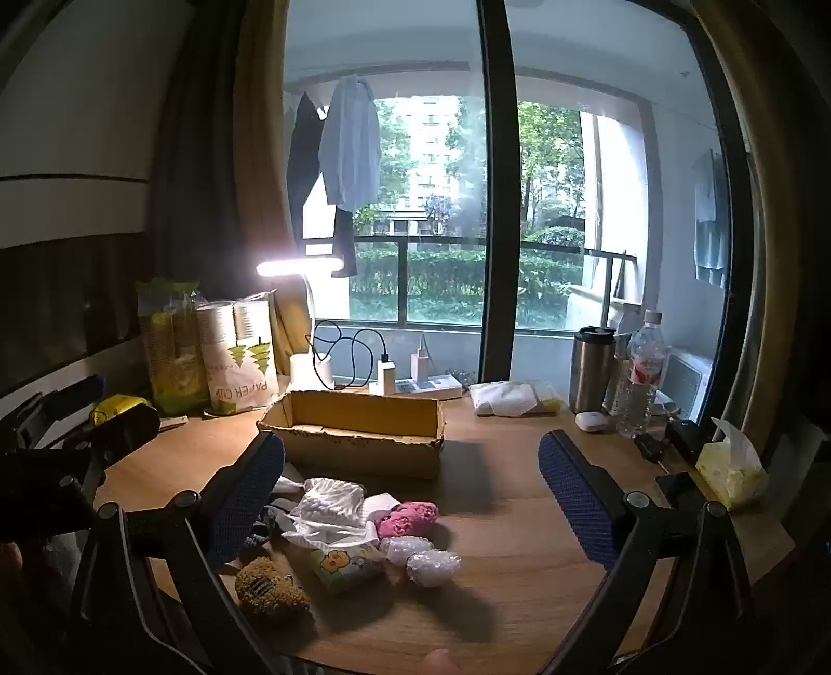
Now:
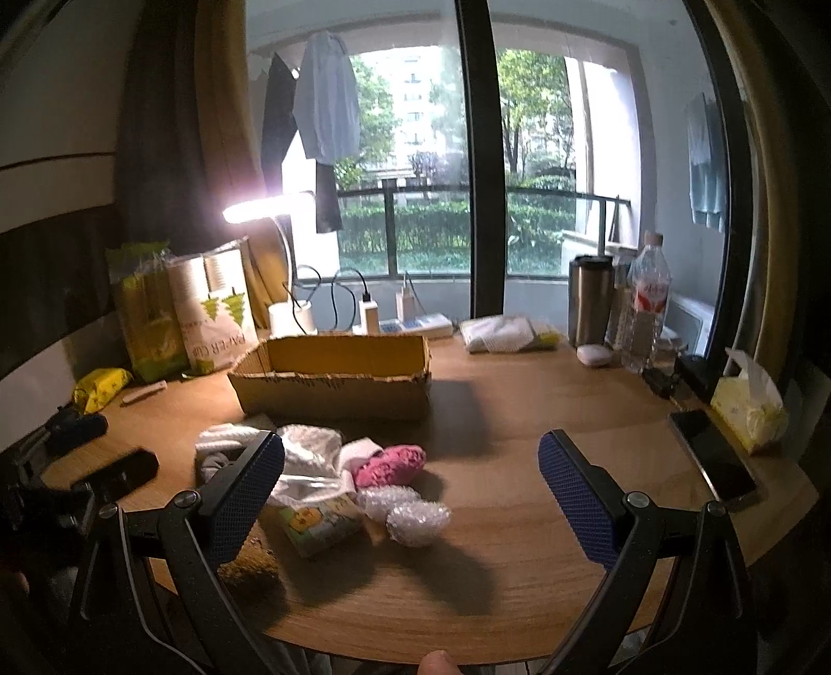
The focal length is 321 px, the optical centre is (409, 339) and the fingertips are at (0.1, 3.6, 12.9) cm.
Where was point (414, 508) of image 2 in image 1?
[430, 555]
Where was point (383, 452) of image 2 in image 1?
[402, 506]
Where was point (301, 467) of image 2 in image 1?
[331, 516]
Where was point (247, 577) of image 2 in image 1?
[283, 608]
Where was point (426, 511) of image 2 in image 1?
[440, 558]
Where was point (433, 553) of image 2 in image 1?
[444, 593]
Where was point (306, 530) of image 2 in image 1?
[336, 571]
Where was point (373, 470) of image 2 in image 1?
[393, 522]
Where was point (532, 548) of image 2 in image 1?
[528, 590]
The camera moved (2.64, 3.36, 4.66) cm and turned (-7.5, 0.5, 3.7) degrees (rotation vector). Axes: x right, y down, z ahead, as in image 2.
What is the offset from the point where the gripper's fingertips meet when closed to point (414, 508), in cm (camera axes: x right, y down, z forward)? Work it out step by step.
Match in image 1: (430, 555)
Lens distortion: too large to triangulate
Estimated depth ≈ 22.1 cm
Right of the camera ≈ 0.4 cm
Down from the camera ≈ 12.9 cm
From the fingertips = (right, down, depth) - fingertips = (0.4, 12.9, 22.1) - (0.1, 3.6, 12.9) = (0.3, 9.3, 9.2) cm
Between the fingers? no
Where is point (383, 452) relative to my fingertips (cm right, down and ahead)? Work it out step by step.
Match in image 1: (402, 506)
Lens distortion: too large to triangulate
Estimated depth ≈ 30.1 cm
Right of the camera ≈ -2.5 cm
Down from the camera ≈ 11.1 cm
From the fingertips = (right, down, depth) - fingertips = (-2.5, 11.1, 30.1) - (0.1, 3.6, 12.9) = (-2.6, 7.5, 17.2) cm
Between the fingers? no
